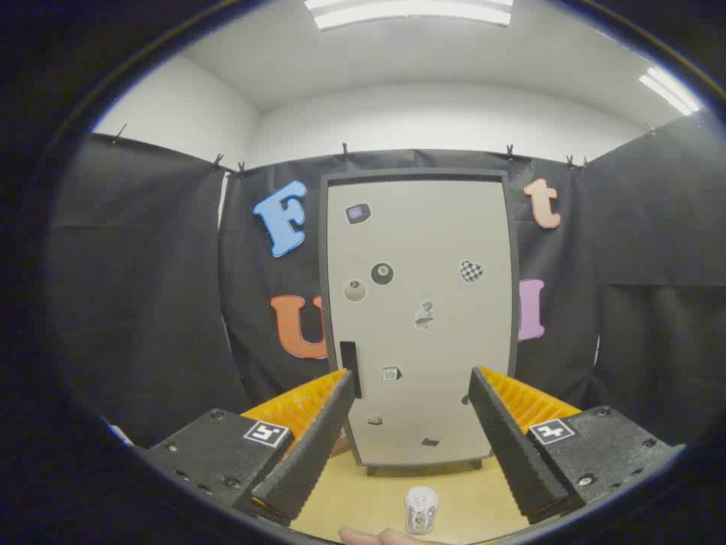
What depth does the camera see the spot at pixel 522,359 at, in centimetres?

99.3 centimetres

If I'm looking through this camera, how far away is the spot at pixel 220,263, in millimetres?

1125 millimetres

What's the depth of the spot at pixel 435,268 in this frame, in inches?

17.3 inches

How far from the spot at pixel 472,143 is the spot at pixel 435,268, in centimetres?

120.2 centimetres

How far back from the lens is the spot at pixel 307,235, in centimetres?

108.1 centimetres

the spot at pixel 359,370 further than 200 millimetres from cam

Yes

